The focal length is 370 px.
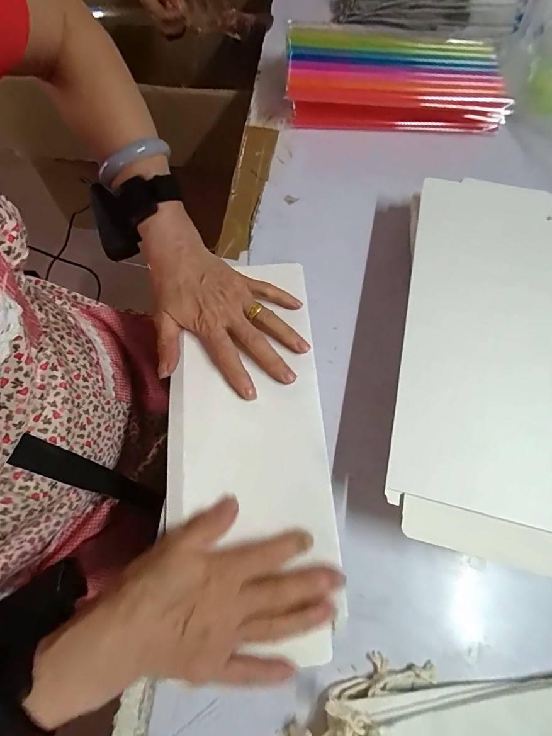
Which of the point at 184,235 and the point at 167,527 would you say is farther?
the point at 184,235

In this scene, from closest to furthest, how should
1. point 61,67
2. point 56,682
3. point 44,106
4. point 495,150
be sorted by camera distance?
point 56,682
point 61,67
point 495,150
point 44,106

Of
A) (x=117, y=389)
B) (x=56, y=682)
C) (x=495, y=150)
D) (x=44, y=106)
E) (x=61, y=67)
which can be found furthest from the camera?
(x=44, y=106)

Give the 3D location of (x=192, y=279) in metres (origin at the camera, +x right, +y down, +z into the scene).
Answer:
(-0.078, -0.086, 0.338)

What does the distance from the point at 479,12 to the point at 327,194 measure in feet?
1.250

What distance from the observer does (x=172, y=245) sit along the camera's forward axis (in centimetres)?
33.4

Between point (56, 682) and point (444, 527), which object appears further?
point (444, 527)

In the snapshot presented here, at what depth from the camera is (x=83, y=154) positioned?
598mm

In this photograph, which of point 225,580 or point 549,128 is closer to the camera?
point 225,580

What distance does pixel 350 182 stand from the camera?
42.5 centimetres

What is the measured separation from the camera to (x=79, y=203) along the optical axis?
2.151 feet

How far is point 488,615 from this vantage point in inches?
12.27

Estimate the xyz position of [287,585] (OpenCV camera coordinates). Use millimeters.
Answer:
(7, 157, 290)

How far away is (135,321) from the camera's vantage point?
0.457 metres

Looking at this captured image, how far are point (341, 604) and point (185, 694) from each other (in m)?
0.125

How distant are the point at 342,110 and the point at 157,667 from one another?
0.566 meters

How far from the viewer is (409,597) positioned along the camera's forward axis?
0.313 meters

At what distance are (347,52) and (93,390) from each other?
489 mm

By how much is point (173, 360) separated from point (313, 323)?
0.143m

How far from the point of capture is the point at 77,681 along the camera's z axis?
0.236m

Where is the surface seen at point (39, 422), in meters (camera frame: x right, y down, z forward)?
(-0.200, 0.043, 0.311)

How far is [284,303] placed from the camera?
0.365 metres

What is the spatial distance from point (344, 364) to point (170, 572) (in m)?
0.225
